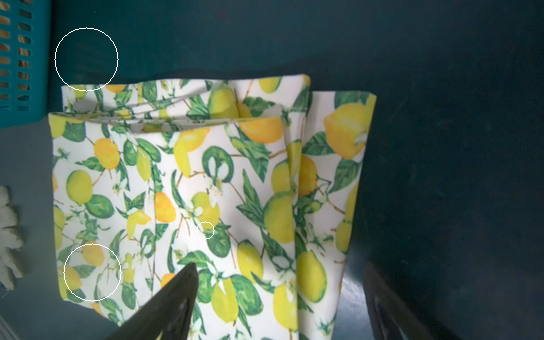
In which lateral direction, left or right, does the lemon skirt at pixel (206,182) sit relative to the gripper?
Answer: Left.
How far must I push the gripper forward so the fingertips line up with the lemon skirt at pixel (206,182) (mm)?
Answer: Approximately 32 mm.
